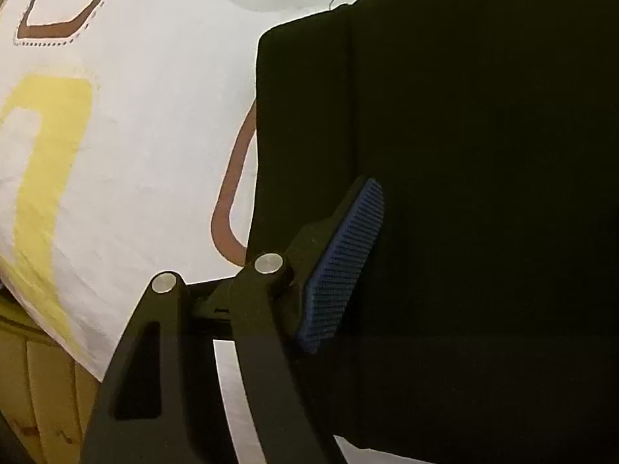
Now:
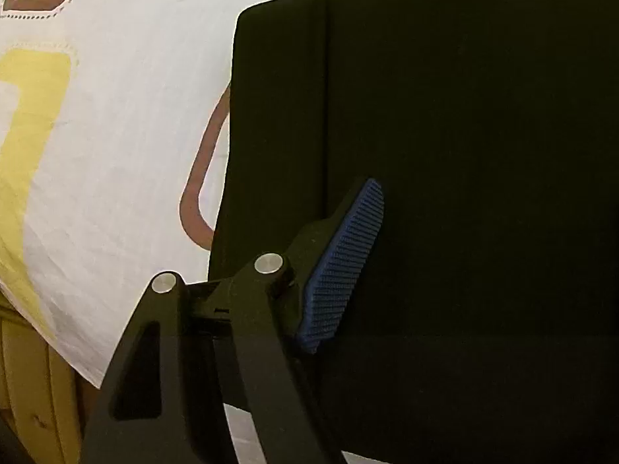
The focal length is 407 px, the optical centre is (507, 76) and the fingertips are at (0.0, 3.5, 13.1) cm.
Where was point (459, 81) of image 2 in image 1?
[479, 96]
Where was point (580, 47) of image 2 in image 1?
[595, 56]
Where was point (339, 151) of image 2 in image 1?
[367, 167]
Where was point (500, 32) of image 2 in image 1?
[516, 45]
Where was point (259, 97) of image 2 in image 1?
[284, 116]
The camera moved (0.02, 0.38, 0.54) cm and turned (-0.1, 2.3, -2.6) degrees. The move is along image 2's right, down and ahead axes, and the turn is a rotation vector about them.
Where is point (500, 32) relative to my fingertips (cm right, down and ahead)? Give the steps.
Match in image 1: (516, 45)
Lens distortion: too large to triangulate
Depth ≈ 15.5 cm
Right of the camera = (x - centre x) · depth / focal length = (500 - 507) · 15.5 / 407 = -0.3 cm
Down from the camera = (y - centre y) · depth / focal length = (32 - 76) · 15.5 / 407 = -1.7 cm
Offset = (right, down, depth) - fingertips = (-0.3, -1.7, 15.5) - (0.0, 3.5, 13.1) = (-0.3, -5.2, 2.4) cm
Would the fingertips close on that exact spot? no
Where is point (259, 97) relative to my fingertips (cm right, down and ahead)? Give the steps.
Match in image 1: (284, 116)
Lens distortion: too large to triangulate
Depth ≈ 13.6 cm
Right of the camera ≈ -9.6 cm
Down from the camera ≈ 0.8 cm
Offset = (right, down, depth) - fingertips = (-9.6, 0.8, 13.6) - (0.0, 3.5, 13.1) = (-9.6, -2.7, 0.5) cm
Would the fingertips close on that exact spot? no
